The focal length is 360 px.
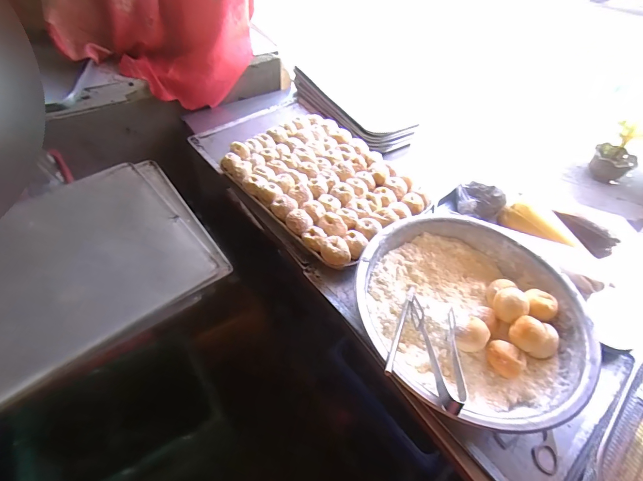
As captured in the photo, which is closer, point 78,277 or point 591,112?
point 78,277

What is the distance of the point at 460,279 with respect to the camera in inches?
24.61

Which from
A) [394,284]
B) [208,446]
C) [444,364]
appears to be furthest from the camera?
[208,446]

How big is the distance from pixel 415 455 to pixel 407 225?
1.541ft

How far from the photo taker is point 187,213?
2.191ft

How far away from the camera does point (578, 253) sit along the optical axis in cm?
60.4

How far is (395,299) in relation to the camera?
0.56 m

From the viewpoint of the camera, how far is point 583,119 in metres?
2.08

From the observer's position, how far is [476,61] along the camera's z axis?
210.5 centimetres

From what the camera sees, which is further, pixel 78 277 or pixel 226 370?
pixel 226 370

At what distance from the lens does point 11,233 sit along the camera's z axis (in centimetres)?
56.7

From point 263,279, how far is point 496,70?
195.5cm

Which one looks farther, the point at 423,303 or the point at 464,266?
the point at 464,266

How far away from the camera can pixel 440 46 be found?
209.0 centimetres

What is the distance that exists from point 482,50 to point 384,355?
2240 mm

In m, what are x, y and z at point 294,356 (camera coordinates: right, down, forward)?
(-0.078, 0.335, 1.030)

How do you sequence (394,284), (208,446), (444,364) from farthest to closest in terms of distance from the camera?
(208,446) > (394,284) > (444,364)

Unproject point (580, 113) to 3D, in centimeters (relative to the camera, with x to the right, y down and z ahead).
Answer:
(150.5, -73.6, 207.8)

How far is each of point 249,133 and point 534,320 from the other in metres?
0.74

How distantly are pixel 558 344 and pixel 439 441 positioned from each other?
22.7cm

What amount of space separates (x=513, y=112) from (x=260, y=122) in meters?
1.86

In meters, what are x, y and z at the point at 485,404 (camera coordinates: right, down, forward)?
(0.223, 0.223, 0.485)

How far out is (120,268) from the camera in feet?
1.89
